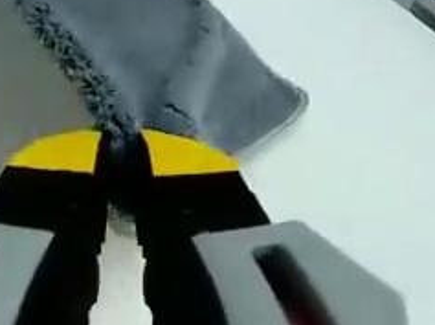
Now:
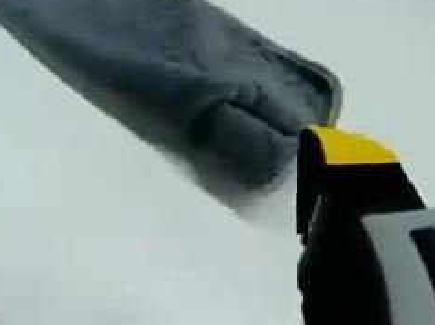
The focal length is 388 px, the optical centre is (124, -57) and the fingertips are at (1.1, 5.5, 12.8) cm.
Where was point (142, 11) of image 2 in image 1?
[155, 8]
